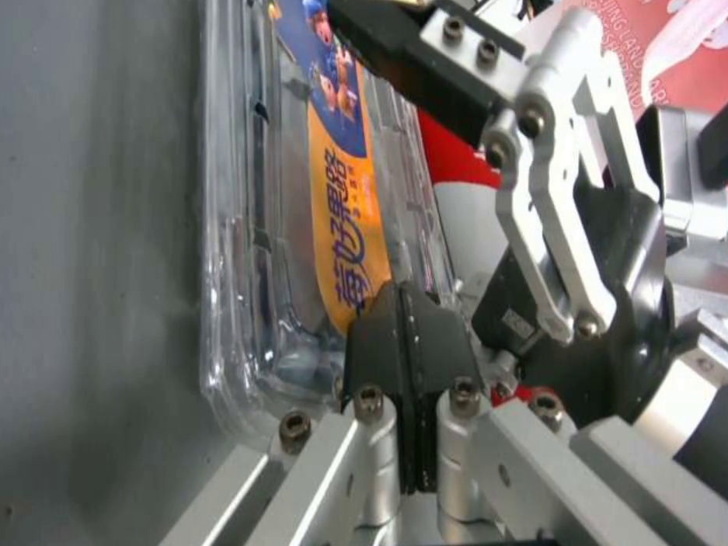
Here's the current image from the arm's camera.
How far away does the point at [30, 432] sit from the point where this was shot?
74mm

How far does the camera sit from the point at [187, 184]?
124mm

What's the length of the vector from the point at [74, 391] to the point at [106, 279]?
22mm

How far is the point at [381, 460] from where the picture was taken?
86mm

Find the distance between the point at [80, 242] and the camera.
92mm

